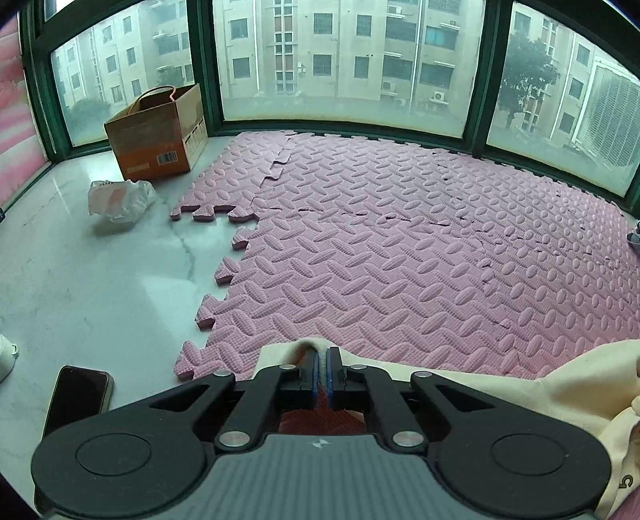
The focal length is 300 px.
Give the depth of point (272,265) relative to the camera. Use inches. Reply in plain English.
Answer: As far as I can tell, point (272,265) is 12.3 inches from the camera.
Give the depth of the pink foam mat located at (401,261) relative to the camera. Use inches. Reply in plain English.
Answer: As far as I can tell, the pink foam mat located at (401,261) is 12.6 inches from the camera.
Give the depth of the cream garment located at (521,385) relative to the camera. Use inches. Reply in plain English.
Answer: As far as I can tell, the cream garment located at (521,385) is 7.8 inches from the camera.
